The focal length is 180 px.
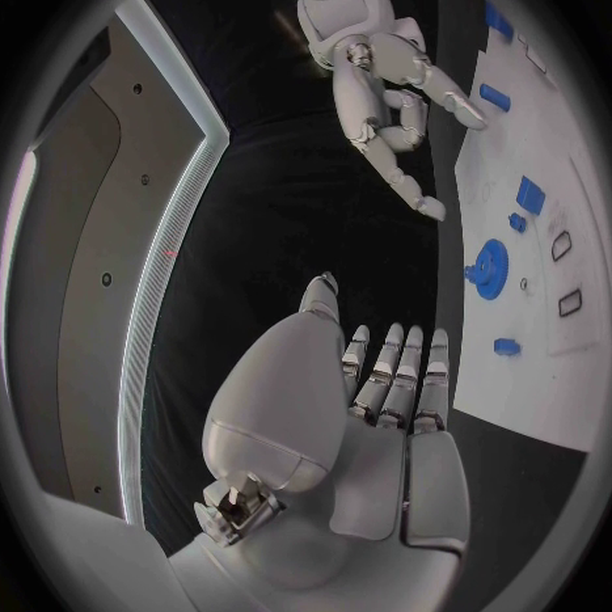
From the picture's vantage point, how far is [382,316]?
1.864 ft

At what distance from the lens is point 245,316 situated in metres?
0.756

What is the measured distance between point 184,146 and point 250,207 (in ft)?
2.670

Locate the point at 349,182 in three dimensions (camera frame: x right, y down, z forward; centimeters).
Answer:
(19.2, -44.4, 72.5)

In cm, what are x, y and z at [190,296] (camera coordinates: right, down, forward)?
(-67.2, -4.4, 92.8)

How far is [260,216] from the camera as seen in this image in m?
0.857

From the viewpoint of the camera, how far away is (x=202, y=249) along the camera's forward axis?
3.212 feet

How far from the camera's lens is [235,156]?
1.117 m

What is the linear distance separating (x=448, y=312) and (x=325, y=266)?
18.85 inches

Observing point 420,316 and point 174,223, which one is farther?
point 174,223

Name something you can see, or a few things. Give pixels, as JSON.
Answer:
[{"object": "disc", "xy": [489, 271]}]

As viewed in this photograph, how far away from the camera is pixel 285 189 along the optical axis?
0.845m

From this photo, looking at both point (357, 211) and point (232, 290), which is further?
point (232, 290)

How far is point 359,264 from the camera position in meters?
0.633

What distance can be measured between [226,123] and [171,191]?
671mm

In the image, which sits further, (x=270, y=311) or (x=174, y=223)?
(x=174, y=223)

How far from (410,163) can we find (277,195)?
2.175ft

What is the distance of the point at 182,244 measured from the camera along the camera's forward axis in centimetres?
109.1
